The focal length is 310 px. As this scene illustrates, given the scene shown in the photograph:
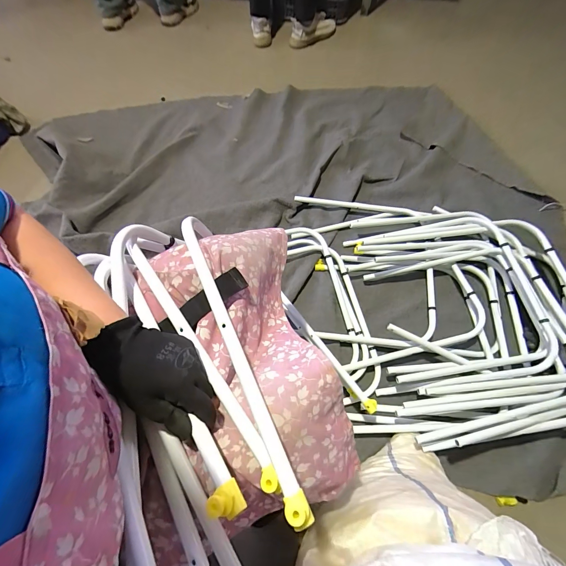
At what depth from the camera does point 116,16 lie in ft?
5.694

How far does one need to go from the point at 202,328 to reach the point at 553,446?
2.782ft

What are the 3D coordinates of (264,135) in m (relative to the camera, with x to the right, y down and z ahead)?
(-0.071, -0.569, 1.186)

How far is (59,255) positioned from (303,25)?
1.406m

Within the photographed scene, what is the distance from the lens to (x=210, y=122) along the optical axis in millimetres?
1223

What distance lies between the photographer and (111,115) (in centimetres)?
128.5

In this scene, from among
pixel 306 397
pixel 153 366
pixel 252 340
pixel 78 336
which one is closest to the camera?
pixel 78 336

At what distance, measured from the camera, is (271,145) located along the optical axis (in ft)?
3.845

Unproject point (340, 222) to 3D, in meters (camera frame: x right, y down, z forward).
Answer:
(0.188, -0.199, 1.014)

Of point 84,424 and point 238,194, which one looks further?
point 238,194

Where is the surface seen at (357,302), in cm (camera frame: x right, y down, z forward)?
(21.0, 5.5, 86.8)

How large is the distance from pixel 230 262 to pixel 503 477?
2.496ft

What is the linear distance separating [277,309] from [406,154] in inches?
37.49

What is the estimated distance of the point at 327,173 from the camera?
44.02 inches

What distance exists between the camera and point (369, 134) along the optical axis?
1.143m

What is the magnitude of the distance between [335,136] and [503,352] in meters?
0.877

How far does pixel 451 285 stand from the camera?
90.1 centimetres

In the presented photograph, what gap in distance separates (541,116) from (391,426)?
4.697 feet

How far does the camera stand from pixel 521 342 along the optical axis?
800mm

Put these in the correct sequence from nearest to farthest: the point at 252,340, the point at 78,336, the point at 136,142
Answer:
the point at 78,336
the point at 252,340
the point at 136,142

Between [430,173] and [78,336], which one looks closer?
[78,336]

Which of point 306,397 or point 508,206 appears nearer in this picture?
point 306,397

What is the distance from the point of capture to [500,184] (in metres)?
1.048
